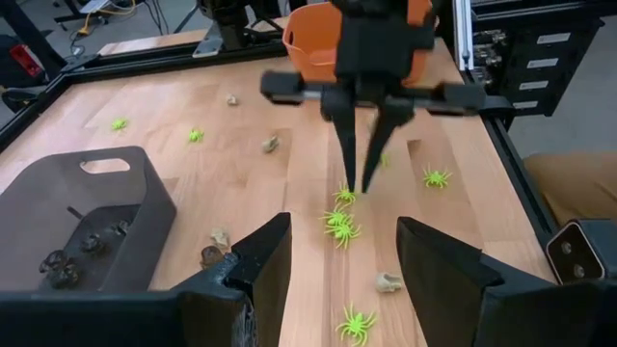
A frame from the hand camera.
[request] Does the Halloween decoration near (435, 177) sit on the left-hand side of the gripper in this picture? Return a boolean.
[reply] false
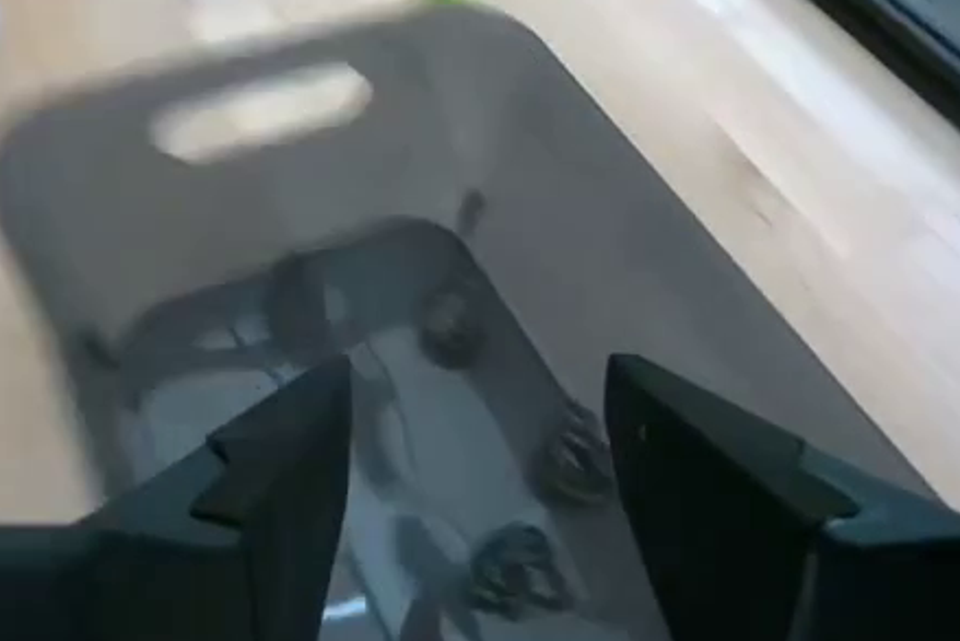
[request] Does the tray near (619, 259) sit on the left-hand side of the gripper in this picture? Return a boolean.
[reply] false
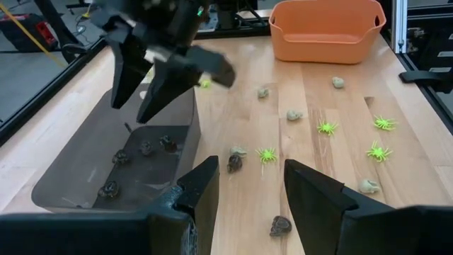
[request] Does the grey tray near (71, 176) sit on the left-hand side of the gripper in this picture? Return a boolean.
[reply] true
